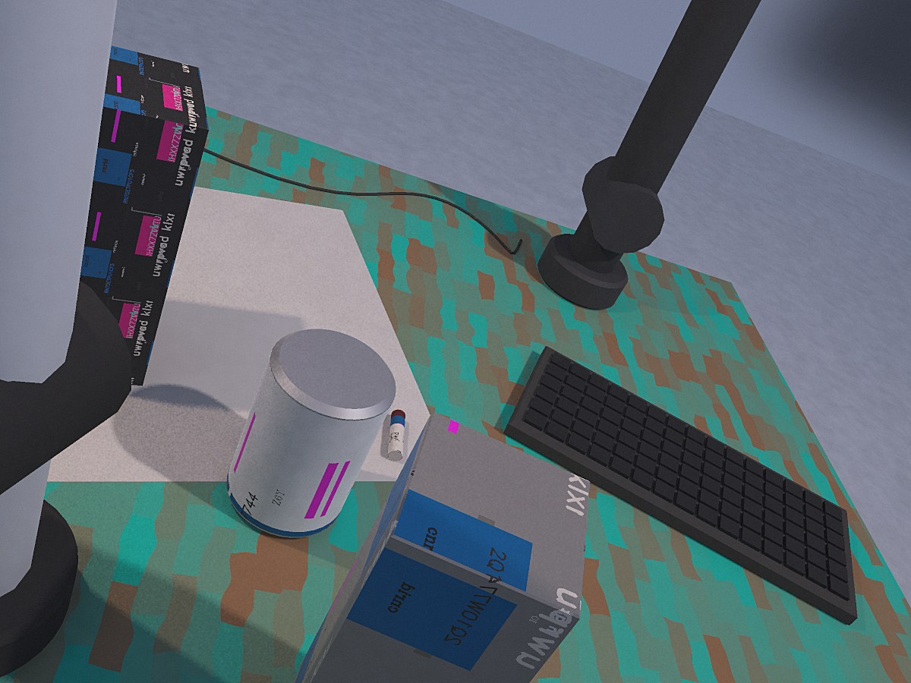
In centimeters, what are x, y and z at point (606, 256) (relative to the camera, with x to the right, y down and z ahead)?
(15.1, -8.5, 88.8)

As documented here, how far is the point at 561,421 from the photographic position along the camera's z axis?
0.709 m

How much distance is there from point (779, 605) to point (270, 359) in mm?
431

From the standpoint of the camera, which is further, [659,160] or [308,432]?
[659,160]

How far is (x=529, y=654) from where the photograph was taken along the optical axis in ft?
1.067

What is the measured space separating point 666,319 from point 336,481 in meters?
0.545

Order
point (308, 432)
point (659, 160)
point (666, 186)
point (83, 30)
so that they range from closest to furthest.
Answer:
point (83, 30)
point (308, 432)
point (659, 160)
point (666, 186)

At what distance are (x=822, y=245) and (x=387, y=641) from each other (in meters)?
4.331

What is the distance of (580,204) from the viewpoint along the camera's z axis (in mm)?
3477

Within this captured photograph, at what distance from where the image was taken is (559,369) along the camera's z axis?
30.18 inches

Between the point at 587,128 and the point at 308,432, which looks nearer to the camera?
the point at 308,432

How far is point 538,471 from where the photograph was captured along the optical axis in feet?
1.190

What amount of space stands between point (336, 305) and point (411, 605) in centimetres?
44.5

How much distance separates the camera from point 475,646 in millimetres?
328

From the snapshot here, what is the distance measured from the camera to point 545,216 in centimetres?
326.2

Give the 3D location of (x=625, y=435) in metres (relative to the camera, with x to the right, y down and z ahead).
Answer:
(0.140, 0.077, 0.729)

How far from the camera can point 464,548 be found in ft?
1.031
